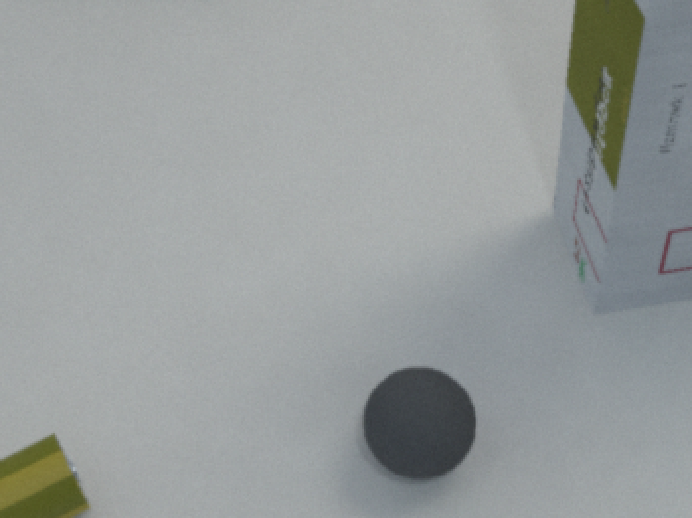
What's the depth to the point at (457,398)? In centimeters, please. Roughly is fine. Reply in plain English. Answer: From the viewpoint of this photo, the point at (457,398) is 39cm away.
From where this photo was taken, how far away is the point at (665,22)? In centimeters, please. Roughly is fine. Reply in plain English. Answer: The camera sees the point at (665,22) at a depth of 35cm.
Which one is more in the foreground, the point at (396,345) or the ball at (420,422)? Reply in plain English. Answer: Checking the point at (396,345) against the ball at (420,422), the one with less depth is the ball at (420,422).
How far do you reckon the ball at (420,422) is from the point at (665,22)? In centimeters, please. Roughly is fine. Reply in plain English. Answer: The distance from the ball at (420,422) to the point at (665,22) is 16cm.
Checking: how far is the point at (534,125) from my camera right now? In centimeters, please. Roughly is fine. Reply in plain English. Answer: The camera sees the point at (534,125) at a depth of 54cm.
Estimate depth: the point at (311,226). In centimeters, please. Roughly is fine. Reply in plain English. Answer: From where the picture was taken, the point at (311,226) is about 51cm away.
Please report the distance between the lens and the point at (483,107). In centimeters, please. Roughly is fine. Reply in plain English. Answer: The point at (483,107) is at a depth of 56cm.
